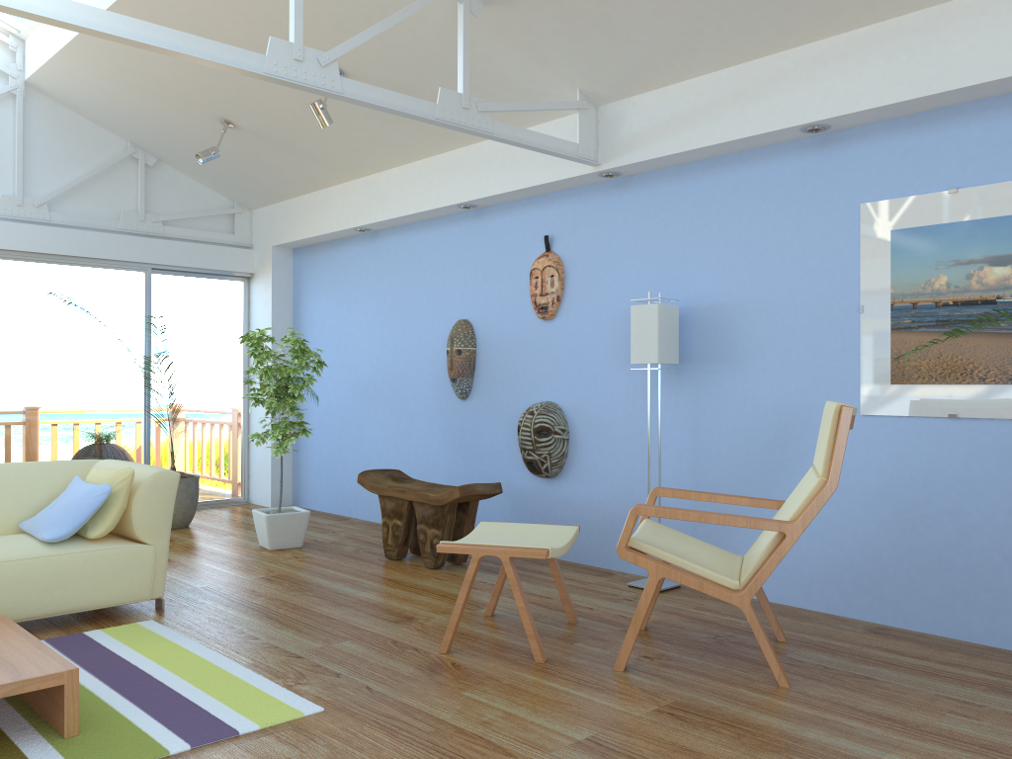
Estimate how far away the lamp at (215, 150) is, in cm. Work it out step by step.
Endpoints: (231, 121), (199, 164)
Actual size ≈ 37.5 cm
Apparent size = sqrt((231 - 199)^2 + (164 - 121)^2) = 54 px
Focal length ≈ 880 px
Depth = focal length * actual size / apparent size = 880 * 37.5 / 54 = 611.1 cm
